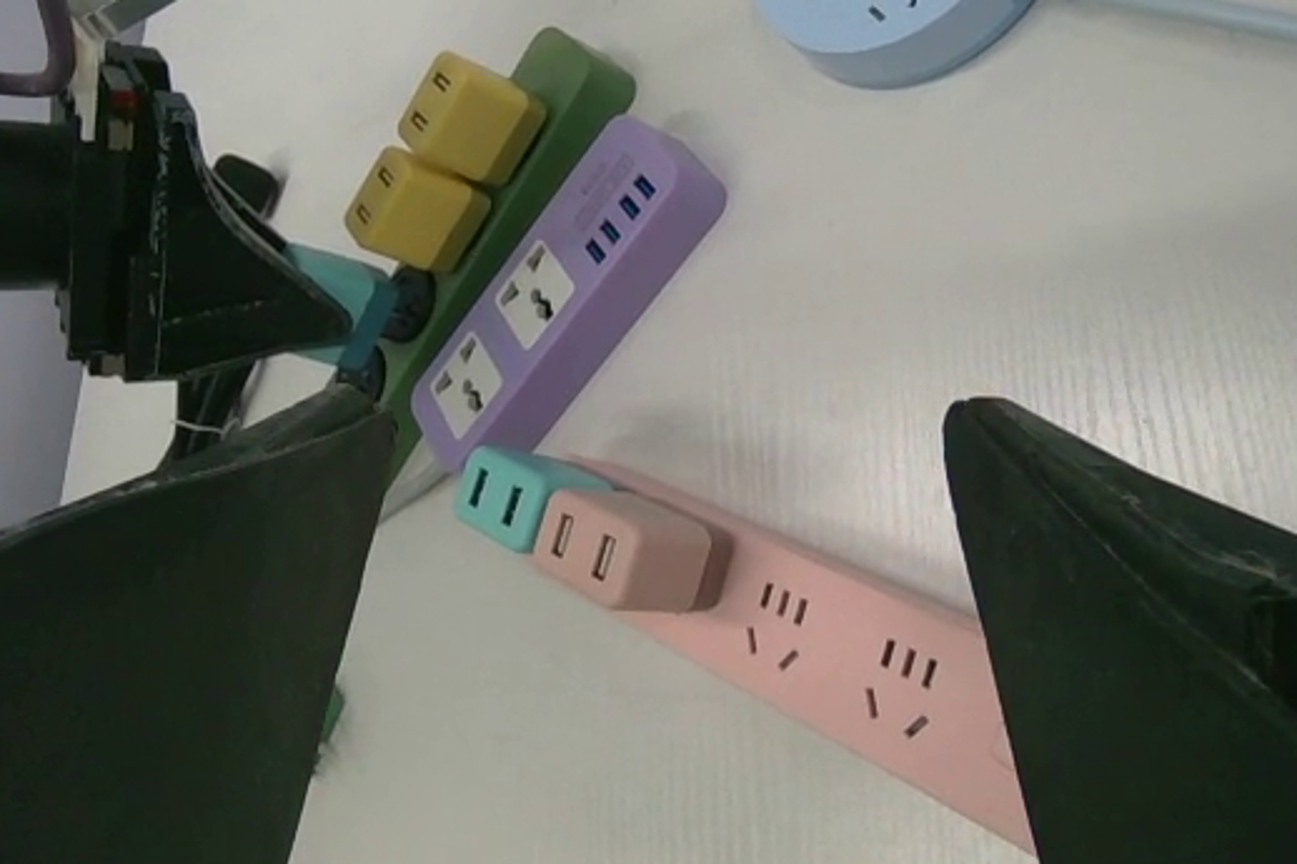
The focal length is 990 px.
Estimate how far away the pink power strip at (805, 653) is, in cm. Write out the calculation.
True size ≈ 4.6 cm
Edges: (776, 705), (854, 568)
Size in the image = √((854 − 776)² + (705 − 568)²) = 158 px
Depth = focal length × true size ÷ size in the image = 990 × 4.6 ÷ 158 = 28.8 cm
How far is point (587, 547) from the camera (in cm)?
27.9
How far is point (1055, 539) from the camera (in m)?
0.107
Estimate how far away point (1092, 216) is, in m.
0.287
